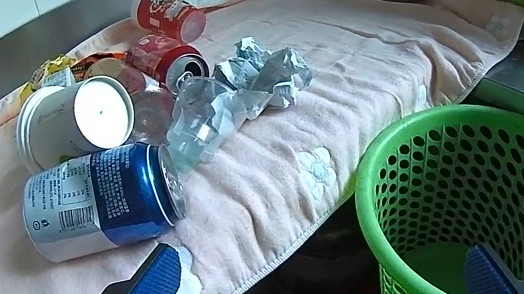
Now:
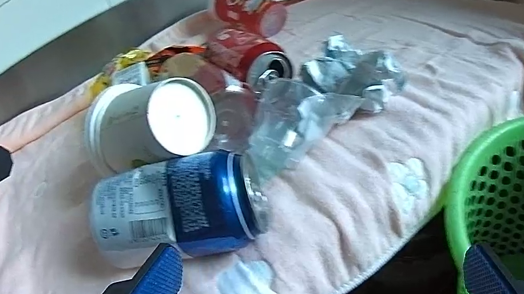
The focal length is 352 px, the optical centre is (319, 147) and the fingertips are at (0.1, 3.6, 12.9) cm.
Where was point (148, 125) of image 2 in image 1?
[74, 119]
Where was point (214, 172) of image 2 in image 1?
[133, 161]
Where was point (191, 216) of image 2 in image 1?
[114, 203]
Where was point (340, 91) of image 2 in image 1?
[250, 87]
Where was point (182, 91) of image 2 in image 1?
[104, 88]
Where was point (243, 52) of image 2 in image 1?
[161, 55]
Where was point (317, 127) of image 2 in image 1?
[229, 121]
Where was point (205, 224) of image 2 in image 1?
[126, 209]
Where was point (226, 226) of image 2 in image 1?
[146, 211]
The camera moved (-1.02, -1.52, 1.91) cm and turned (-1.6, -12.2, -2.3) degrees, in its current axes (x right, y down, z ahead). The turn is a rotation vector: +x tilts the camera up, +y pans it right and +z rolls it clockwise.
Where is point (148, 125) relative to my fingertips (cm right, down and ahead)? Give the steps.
Same point in image 1: (74, 119)
Lens distortion: too large to triangulate
Depth ≈ 19.6 cm
Right of the camera ≈ -10.4 cm
Down from the camera ≈ -1.3 cm
Offset = (right, down, depth) − fingertips = (-10.4, -1.3, 19.6) − (0.1, 3.6, 12.9) = (-10.5, -4.9, 6.7) cm
Between the fingers? no
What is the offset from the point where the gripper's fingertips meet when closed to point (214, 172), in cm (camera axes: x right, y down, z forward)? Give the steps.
Same point in image 1: (133, 161)
Lens distortion: noticeable, but triangulation still works here
Without the rotation = (133, 161) rotated by (1.6, 12.2, 2.3) degrees = (220, 145)
Disparity in y = 145 − 172 = -27 px
Pixels from centre = 145 − 147 = -2 px
Depth = (focal length × move down − pixels from centre × move ahead) ÷ disparity = (352 × (-1.52) − (-2) × 1.91) ÷ (-27) = (-535.04 − (-3.82)) ÷ (-27) = -531.22 ÷ (-27) = 19.7 cm
Right of the camera ≈ -6.1 cm
Down from the camera ≈ 1.4 cm
Offset = (right, down, depth) − fingertips = (-6.1, 1.4, 19.7) − (0.1, 3.6, 12.9) = (-6.2, -2.2, 6.8) cm
Between the fingers? no
